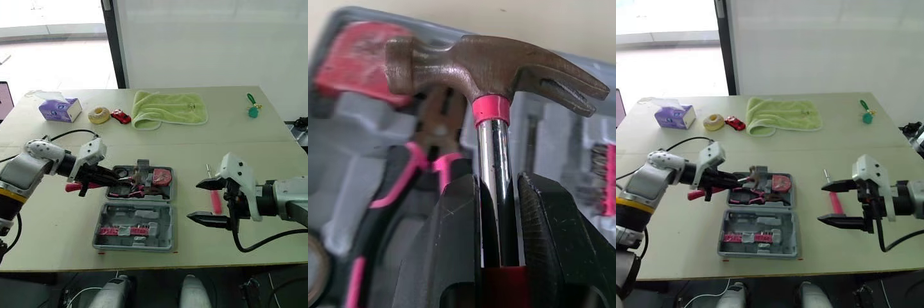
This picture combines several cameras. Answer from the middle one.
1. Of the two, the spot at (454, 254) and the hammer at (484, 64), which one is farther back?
The hammer at (484, 64)
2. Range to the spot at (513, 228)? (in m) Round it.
0.09 m
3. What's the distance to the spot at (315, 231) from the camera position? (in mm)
178 mm
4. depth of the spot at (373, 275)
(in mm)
172 mm
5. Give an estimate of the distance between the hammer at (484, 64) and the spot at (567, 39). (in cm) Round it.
19 cm
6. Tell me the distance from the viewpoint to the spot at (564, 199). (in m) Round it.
0.08 m
